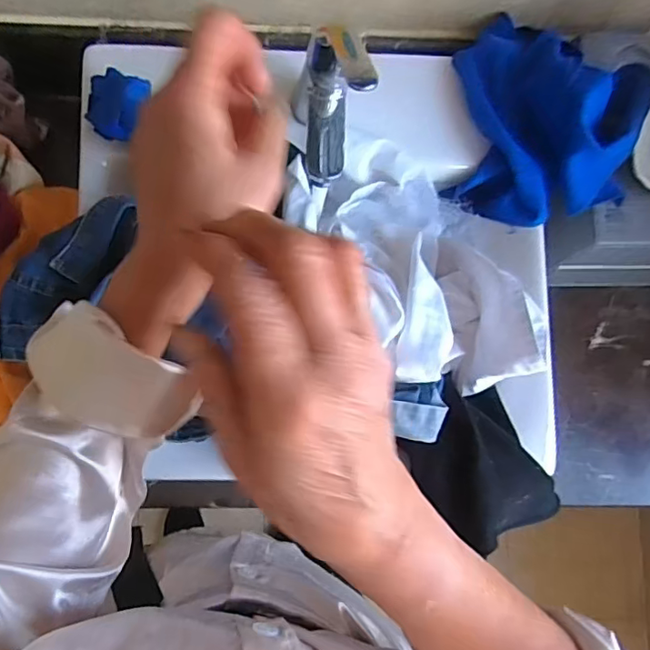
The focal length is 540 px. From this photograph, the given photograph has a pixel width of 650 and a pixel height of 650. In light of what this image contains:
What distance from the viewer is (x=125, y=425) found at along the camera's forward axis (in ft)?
0.85

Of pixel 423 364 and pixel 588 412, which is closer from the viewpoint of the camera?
pixel 423 364

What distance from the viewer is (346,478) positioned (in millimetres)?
212

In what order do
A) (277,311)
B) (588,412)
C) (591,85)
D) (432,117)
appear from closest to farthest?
(277,311), (591,85), (432,117), (588,412)

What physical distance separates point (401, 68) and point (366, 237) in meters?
0.19

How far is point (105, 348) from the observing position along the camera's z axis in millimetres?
247

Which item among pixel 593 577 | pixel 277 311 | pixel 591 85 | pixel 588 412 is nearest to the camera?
pixel 277 311

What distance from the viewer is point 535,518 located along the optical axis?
58.4 cm

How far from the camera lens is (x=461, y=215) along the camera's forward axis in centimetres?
61.7

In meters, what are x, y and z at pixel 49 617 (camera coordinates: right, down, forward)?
(-0.143, 0.152, 0.245)

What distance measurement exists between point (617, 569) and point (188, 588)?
4.531 feet

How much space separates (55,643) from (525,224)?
0.55 m

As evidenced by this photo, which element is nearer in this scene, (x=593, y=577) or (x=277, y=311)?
(x=277, y=311)

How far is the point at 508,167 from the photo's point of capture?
1.939 feet

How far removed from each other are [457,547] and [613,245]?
44.8cm

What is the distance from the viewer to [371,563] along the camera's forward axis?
0.24 metres

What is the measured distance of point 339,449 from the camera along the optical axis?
20.7cm

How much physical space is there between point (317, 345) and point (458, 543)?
0.480ft

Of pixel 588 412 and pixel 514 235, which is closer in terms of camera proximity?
pixel 514 235

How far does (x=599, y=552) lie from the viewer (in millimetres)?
1406

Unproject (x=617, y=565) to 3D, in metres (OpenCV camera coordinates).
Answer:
(0.704, 0.601, 1.375)

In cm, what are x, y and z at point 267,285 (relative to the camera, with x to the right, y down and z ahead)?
(-2.2, -1.3, 20.0)

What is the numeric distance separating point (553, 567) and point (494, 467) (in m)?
1.17
